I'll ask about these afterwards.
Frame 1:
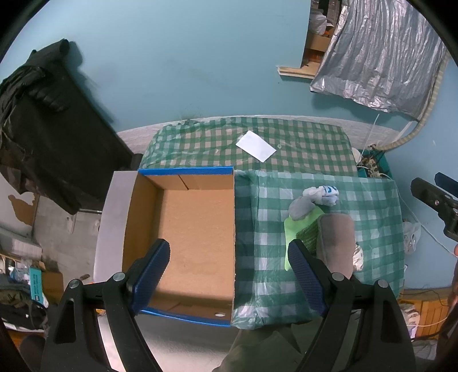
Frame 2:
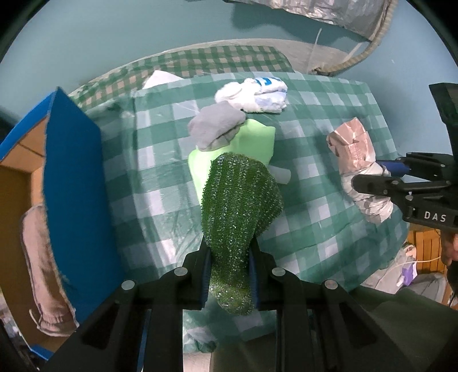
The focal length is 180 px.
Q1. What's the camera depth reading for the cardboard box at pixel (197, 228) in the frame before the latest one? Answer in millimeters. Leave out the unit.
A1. 422

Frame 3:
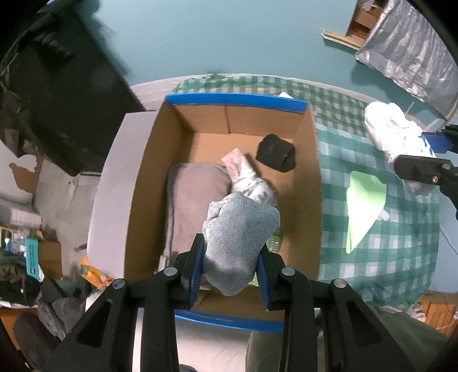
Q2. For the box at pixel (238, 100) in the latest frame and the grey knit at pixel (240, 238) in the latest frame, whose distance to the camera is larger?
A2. box

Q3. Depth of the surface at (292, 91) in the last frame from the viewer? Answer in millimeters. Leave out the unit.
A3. 715

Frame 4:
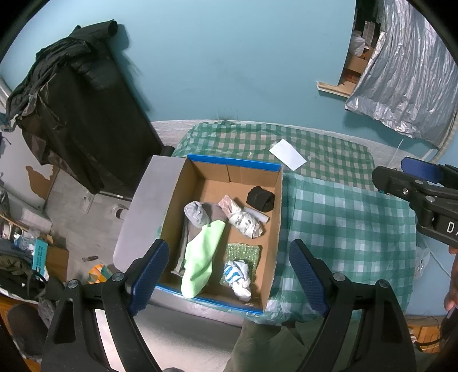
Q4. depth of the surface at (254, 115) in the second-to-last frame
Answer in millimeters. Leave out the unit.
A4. 269

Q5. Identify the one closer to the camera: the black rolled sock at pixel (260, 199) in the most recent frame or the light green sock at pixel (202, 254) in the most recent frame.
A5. light green sock

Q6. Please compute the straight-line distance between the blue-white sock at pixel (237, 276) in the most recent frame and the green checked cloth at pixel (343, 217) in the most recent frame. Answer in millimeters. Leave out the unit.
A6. 333

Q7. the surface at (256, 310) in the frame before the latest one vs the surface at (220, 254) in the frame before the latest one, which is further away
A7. surface at (256, 310) in the frame before the latest one

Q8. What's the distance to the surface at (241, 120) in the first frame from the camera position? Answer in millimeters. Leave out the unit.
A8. 922

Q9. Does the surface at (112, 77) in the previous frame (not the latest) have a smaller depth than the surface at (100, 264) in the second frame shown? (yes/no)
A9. no

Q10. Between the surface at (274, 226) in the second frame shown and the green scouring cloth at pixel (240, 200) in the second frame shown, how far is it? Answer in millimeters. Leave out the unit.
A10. 121

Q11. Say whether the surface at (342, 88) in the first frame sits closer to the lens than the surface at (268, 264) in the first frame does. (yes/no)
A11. no

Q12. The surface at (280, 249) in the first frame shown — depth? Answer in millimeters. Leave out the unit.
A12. 389

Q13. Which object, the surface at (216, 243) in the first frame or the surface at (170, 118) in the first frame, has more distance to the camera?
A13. surface at (170, 118) in the first frame

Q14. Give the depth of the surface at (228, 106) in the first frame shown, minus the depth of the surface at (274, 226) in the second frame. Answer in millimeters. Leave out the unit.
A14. 656

